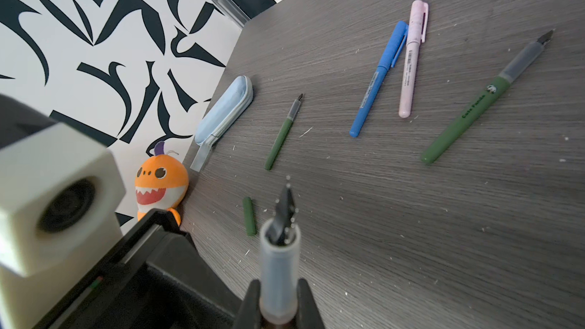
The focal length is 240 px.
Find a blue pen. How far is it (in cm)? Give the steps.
Location: (395, 44)
Edge pixels: (352, 136), (405, 23)
Span in pixels = sqrt((405 - 352)^2 + (136 - 23)^2) = 125 px
True span: about 13.7 cm
Depth = focal length * true span / span in pixels = 240 * 13.7 / 125 = 26.3 cm
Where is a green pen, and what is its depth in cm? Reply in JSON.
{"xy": [501, 83], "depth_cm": 18.4}
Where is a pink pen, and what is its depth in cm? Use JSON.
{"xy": [419, 7], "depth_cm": 27.0}
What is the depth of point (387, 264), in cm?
20.1
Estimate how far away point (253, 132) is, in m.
0.453
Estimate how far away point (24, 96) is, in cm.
51.2
